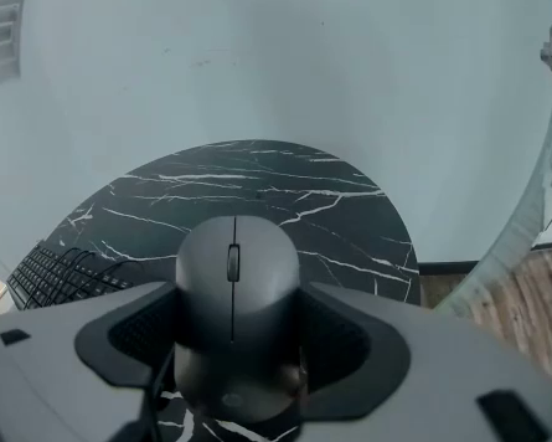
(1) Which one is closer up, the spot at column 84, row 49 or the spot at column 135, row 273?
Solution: the spot at column 135, row 273
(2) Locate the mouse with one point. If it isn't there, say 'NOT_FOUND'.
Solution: column 235, row 282
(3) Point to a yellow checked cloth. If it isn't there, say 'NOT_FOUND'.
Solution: NOT_FOUND
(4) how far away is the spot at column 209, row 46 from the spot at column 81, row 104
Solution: 82.9 centimetres
